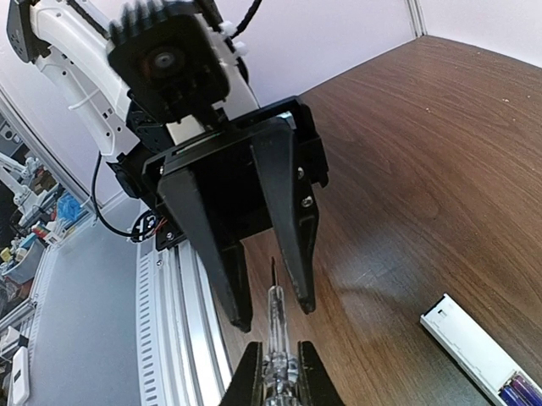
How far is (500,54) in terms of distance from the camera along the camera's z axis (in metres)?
0.428

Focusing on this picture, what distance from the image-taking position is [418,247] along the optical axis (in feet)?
0.868

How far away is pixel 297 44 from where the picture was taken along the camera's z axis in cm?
57.5

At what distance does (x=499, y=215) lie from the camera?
24.0 cm

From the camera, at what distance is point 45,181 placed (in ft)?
3.418

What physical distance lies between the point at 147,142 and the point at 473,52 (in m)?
0.659

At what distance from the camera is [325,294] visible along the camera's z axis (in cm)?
27.5

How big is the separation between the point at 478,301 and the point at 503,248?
6.3 centimetres

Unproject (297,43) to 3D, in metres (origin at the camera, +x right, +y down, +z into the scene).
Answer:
(0.050, -0.351, 0.574)

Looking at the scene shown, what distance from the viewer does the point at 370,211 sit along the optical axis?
1.054 feet

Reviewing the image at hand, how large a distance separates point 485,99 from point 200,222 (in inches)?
18.83

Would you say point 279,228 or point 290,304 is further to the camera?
point 290,304

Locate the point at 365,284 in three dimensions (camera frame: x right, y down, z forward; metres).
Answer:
(0.088, 0.082, 0.265)

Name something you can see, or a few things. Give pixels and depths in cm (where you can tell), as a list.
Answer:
- batteries (518, 393)
- screwdriver (276, 326)
- remote control (472, 353): 15.8 cm

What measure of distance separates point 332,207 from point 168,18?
30.1 cm

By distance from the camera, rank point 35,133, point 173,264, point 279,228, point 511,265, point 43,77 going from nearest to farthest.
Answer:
point 279,228, point 511,265, point 173,264, point 43,77, point 35,133

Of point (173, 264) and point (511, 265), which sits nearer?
point (511, 265)

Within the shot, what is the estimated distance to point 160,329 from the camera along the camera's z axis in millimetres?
323
